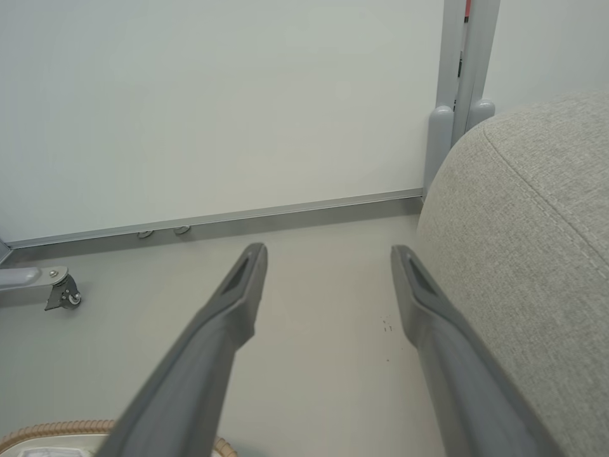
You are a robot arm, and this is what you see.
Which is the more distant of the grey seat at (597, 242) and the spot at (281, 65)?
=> the spot at (281, 65)
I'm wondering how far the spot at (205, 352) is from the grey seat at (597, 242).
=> 18.3 cm
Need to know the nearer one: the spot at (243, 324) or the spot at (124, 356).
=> the spot at (243, 324)
